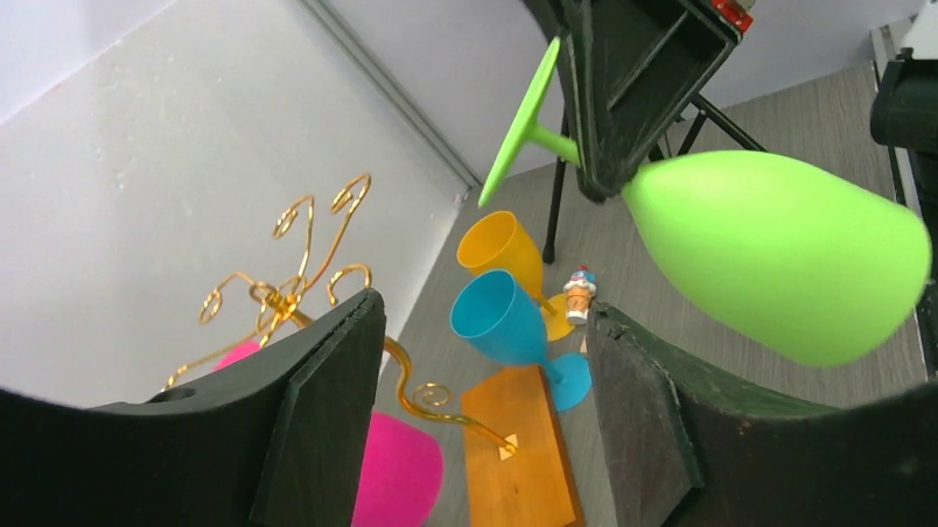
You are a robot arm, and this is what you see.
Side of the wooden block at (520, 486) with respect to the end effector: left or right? Hmm, right.
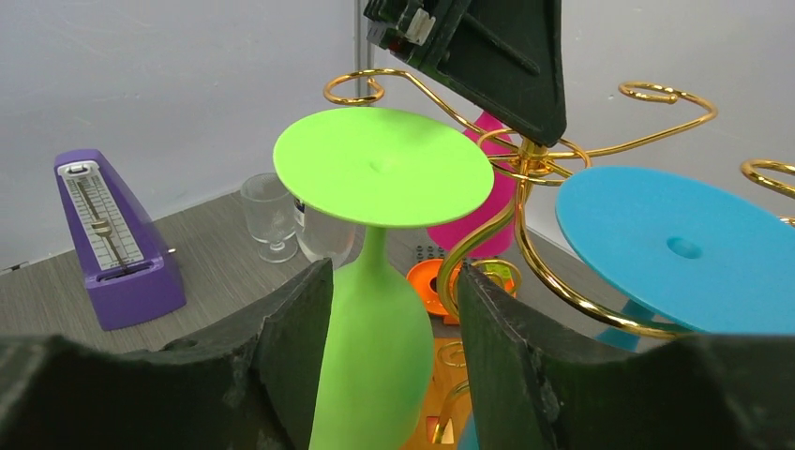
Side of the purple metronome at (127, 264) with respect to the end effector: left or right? Hmm, left.
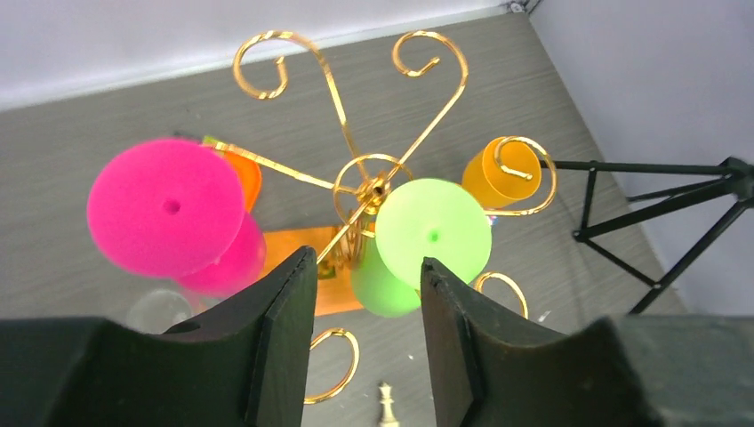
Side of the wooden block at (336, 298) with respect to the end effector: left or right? Hmm, left.
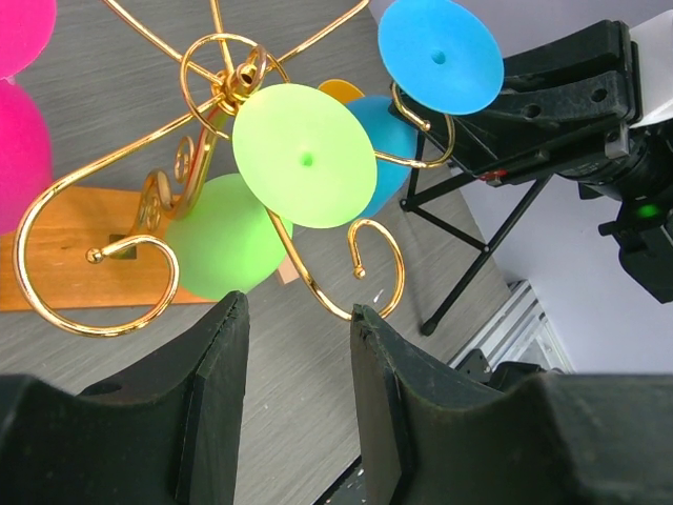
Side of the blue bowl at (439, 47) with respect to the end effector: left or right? Hmm, right.
